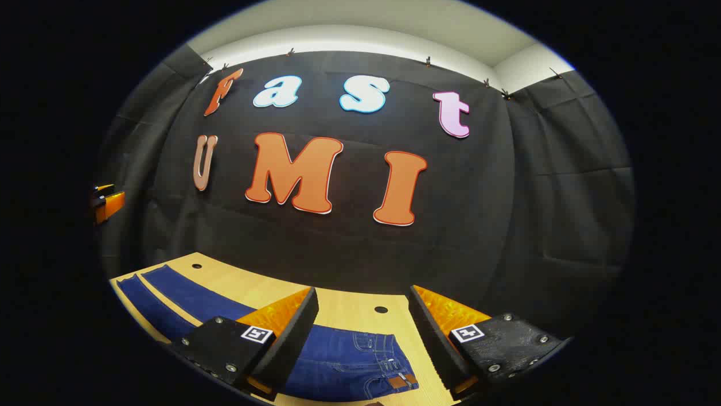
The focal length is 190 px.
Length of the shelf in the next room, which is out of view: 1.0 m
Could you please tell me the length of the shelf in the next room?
The shelf in the next room is 1.0 m long.

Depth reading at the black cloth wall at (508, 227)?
The camera is 70.5cm from the black cloth wall at (508, 227).

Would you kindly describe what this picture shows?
A fisheye view shows a gripper with two orange and black fingers over a table with blue trousers on it, facing a black backdrop with large colourful letters spelling "Fast UMI".

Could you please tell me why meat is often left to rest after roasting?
Resting lets the juices settle back through the meat, so it stays moister when carved.

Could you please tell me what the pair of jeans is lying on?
The jeans are lying on a light wooden table.

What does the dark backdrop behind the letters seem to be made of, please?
It seems to be made of black fabric.

